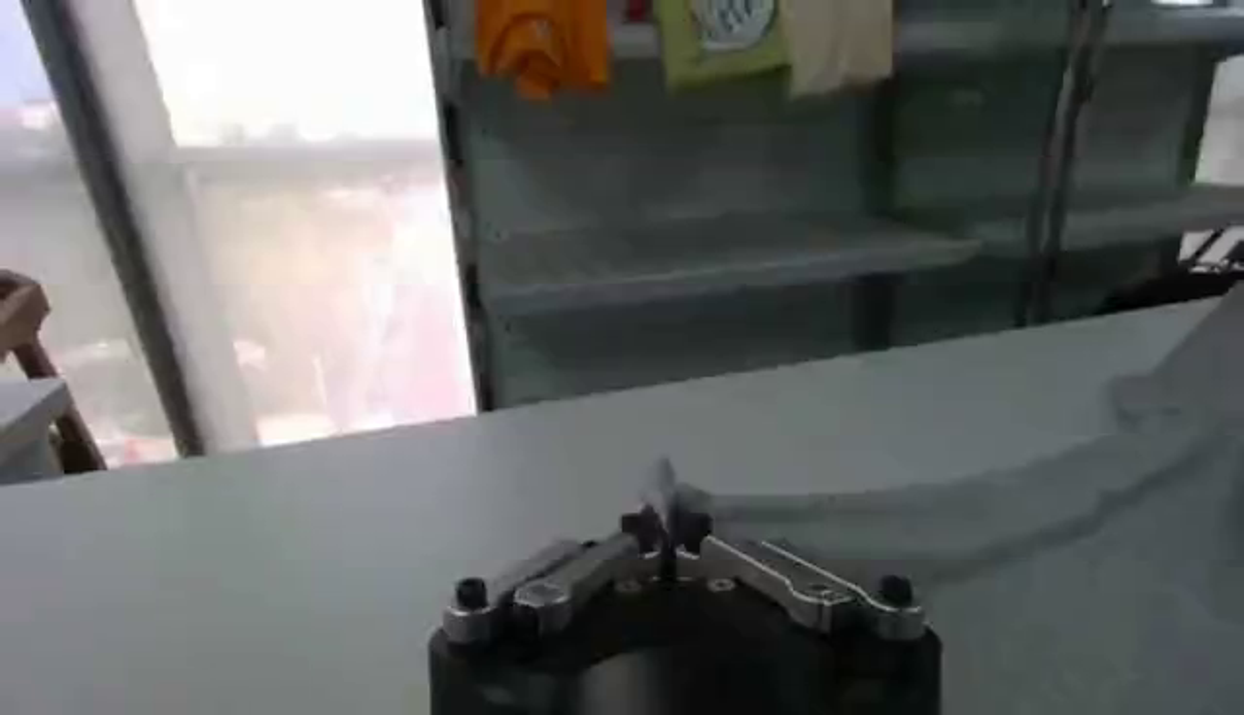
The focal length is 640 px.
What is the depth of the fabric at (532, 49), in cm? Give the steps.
Physical span ≈ 17.8 cm
Endpoints: (477, 49), (607, 49)
Span in pixels = 607 - 477 = 130 px
Depth = focal length · physical span / span in pixels = 640 · 17.8 / 130 = 87.6 cm
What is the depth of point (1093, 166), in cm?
165.6
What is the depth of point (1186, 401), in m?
0.421
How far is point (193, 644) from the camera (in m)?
0.268
